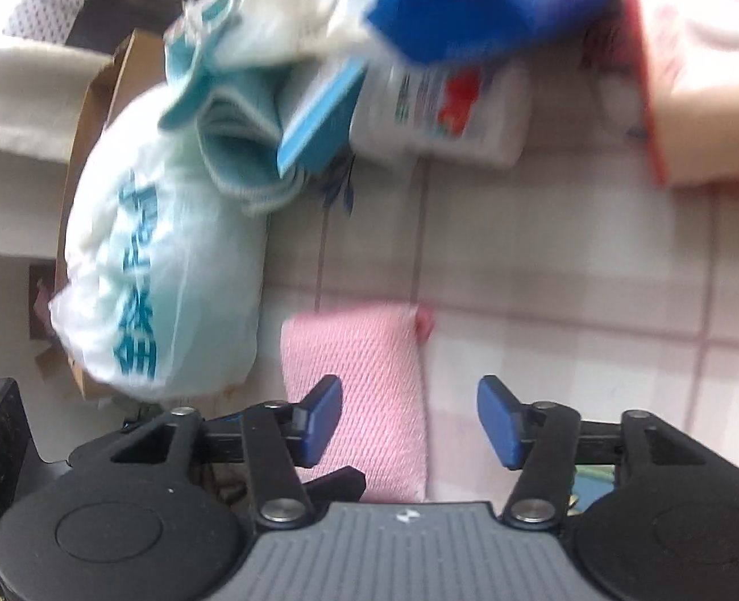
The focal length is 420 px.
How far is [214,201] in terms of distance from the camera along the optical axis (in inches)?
9.71

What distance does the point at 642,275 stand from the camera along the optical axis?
0.163 metres

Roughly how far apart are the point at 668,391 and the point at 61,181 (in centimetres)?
117.9

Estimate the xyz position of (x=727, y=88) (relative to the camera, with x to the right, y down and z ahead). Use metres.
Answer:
(0.123, -0.075, 0.093)

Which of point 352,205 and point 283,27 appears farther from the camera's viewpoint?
point 352,205

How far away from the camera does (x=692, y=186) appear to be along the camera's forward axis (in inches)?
5.69

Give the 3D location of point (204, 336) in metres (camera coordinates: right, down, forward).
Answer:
(-0.100, 0.022, 0.243)

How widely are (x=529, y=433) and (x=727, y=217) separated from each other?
0.474 feet

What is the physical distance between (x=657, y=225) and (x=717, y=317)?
0.168ft

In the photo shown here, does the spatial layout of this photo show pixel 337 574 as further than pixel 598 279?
No

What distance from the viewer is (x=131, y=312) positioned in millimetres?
230

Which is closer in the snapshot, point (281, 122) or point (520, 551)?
point (520, 551)

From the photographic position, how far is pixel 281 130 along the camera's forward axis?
0.221 meters

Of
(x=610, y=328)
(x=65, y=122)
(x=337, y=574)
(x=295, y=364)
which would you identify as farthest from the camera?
(x=65, y=122)

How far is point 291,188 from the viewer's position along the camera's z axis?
0.250 m

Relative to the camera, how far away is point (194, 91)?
0.208 metres

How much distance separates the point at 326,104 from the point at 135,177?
0.147m

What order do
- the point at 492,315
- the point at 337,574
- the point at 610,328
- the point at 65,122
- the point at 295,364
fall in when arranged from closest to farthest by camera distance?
the point at 337,574 → the point at 610,328 → the point at 492,315 → the point at 295,364 → the point at 65,122

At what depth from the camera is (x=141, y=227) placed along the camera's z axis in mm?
235

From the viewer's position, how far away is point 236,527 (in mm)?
53

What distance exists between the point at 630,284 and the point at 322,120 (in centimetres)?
15.9

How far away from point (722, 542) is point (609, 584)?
0.79 inches

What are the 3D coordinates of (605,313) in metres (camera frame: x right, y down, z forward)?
(0.109, 0.007, 0.174)
